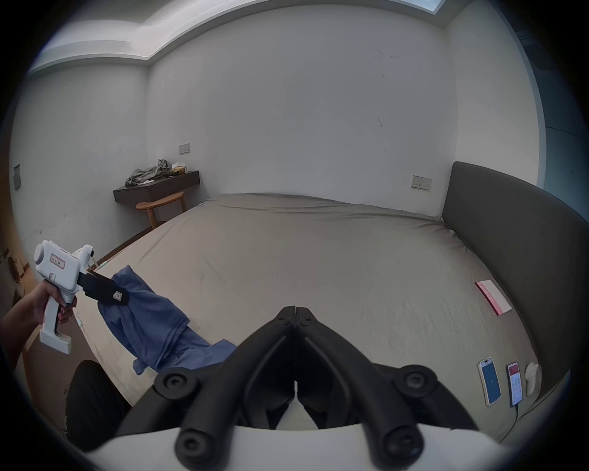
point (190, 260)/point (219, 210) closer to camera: Point (190, 260)
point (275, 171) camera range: 136 centimetres
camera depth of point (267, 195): 143 centimetres
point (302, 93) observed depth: 102 centimetres
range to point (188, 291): 49 centimetres
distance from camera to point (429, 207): 115 centimetres
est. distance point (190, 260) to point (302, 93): 132 centimetres
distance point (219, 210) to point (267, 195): 44 centimetres
